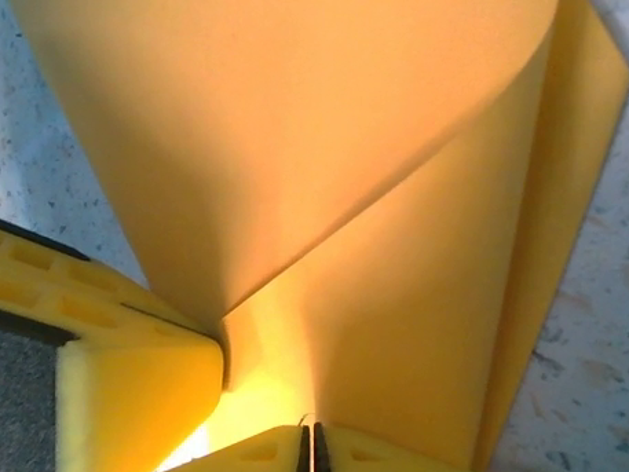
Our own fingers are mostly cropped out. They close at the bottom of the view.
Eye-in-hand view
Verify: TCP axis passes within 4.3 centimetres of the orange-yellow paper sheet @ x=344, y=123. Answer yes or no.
No
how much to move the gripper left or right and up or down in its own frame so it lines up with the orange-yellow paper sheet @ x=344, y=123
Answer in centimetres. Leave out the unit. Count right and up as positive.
(0.4, 5.4)
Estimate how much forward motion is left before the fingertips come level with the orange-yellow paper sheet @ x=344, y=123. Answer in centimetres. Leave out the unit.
1.3
